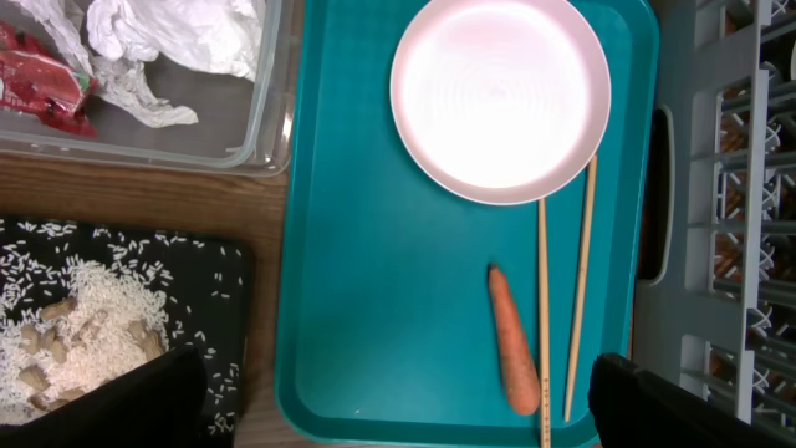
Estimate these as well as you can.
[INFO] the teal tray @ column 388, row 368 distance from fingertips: 27.1 cm
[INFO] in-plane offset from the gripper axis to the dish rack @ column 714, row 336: 22.9 cm right, 12.9 cm down
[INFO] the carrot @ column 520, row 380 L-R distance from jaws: 10.1 cm right
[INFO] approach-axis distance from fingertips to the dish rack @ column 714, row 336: 15.5 cm
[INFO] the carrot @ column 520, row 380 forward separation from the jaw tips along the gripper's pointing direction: 17.3 cm
